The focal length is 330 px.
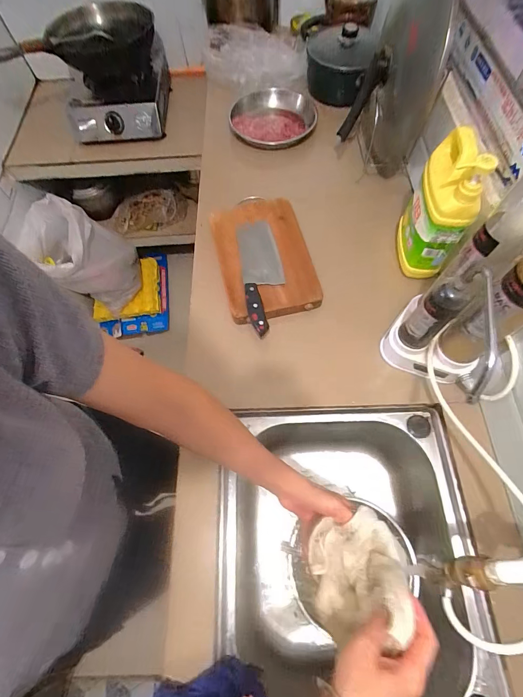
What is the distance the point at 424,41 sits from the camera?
519 millimetres

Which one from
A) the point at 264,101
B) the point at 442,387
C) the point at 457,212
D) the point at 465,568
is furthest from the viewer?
the point at 264,101

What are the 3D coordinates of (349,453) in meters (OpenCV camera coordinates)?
(0.184, 0.220, 0.689)

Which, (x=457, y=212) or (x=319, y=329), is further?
(x=319, y=329)

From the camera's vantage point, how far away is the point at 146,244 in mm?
1441

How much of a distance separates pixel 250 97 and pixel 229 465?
0.971 meters

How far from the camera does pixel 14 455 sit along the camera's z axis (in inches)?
7.93

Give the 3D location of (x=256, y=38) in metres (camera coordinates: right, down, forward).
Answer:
(-0.012, -0.801, 0.849)

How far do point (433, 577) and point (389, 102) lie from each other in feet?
2.646

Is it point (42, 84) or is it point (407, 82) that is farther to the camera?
point (42, 84)

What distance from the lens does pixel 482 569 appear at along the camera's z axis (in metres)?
0.338

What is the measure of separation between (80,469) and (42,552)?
5.5cm

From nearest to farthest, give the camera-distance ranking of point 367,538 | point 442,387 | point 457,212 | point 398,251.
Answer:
point 367,538 → point 457,212 → point 442,387 → point 398,251

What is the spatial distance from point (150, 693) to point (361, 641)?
299mm

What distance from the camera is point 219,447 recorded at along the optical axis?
436 millimetres

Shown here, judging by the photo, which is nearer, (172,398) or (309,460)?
(172,398)

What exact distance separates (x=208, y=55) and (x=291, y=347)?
875 mm

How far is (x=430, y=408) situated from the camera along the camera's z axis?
1.822 ft

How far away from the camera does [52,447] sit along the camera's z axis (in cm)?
22.6

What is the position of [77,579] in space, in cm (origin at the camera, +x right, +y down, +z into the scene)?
(-16.2, 20.3, 28.8)

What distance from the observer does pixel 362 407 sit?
1.875 feet

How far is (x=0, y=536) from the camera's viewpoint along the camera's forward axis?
0.193 metres

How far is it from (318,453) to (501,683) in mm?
393
